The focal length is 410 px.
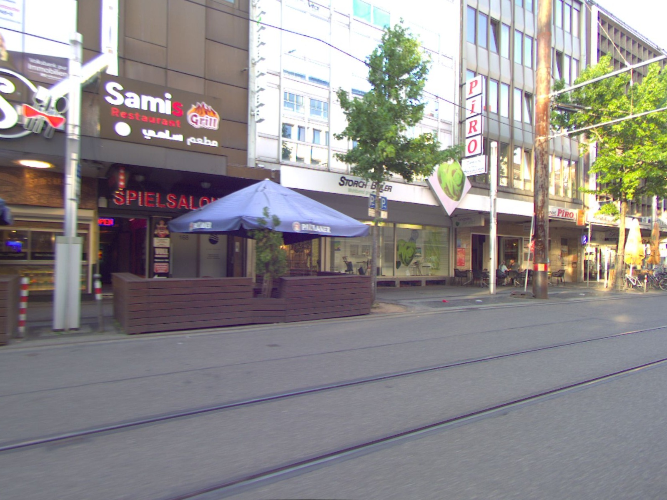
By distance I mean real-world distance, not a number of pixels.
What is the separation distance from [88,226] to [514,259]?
21258mm

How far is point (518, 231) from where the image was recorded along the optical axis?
927 inches

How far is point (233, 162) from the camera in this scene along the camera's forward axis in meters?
11.4

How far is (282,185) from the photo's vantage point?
1221cm

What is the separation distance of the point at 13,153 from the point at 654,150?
2323 centimetres

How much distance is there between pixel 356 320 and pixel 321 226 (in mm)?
2324

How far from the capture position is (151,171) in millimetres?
11115

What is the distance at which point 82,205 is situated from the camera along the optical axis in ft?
36.4

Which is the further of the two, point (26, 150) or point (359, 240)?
point (359, 240)

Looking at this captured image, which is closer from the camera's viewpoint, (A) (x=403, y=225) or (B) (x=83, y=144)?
(B) (x=83, y=144)

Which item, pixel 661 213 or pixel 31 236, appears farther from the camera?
pixel 661 213

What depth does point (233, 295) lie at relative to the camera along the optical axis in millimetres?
8585

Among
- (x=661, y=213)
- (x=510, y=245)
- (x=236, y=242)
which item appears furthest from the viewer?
(x=661, y=213)

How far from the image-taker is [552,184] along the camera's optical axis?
25872 mm

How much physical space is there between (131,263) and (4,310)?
8914 millimetres

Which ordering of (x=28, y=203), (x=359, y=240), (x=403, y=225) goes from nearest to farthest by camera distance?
(x=28, y=203) < (x=359, y=240) < (x=403, y=225)

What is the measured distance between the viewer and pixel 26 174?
10071 mm

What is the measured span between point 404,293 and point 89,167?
10835 millimetres

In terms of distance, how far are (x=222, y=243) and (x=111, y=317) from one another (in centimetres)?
608

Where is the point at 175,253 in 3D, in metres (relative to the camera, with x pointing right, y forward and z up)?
(-5.22, 13.29, -0.12)

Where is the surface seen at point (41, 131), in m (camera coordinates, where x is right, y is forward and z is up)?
(-6.43, 8.69, 2.50)

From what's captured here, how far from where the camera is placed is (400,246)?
61.5ft

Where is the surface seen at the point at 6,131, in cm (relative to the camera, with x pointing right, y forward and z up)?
(-698, 841, 244)
